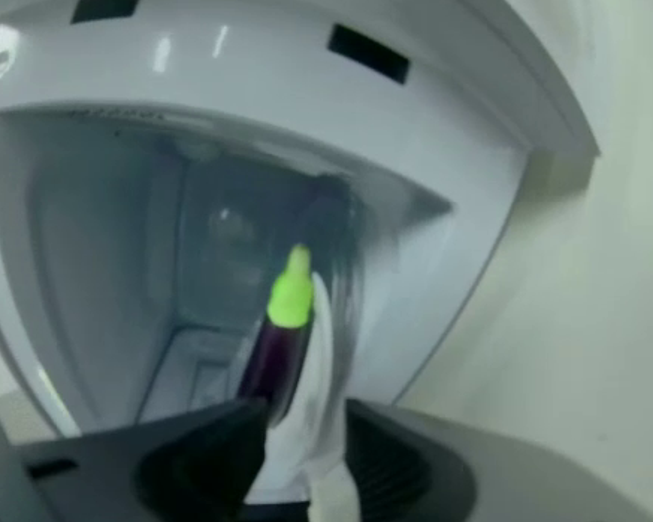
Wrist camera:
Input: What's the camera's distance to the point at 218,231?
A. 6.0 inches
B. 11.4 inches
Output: B
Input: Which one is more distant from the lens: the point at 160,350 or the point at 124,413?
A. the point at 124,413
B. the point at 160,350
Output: B
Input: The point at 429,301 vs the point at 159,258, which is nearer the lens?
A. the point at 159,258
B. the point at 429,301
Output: B
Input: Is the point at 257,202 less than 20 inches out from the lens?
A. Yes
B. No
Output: A
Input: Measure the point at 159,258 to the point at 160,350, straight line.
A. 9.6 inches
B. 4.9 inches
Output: B
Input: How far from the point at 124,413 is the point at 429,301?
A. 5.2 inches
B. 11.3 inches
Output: B
